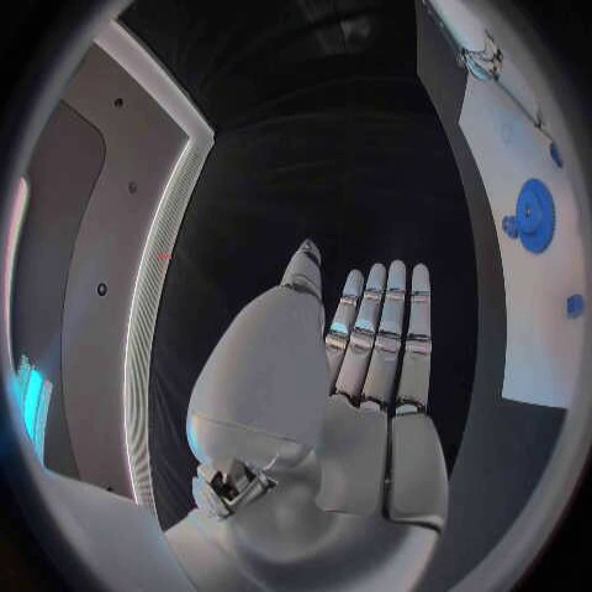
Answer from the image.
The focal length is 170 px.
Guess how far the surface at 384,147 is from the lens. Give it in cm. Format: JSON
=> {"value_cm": 68.2}
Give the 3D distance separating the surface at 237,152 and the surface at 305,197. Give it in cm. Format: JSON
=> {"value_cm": 75.3}
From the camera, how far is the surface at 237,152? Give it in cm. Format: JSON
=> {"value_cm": 103.2}
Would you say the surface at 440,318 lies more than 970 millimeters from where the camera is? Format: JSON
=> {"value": false}
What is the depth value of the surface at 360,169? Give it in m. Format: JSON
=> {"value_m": 0.685}
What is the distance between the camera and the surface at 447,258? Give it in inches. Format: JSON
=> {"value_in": 18.4}
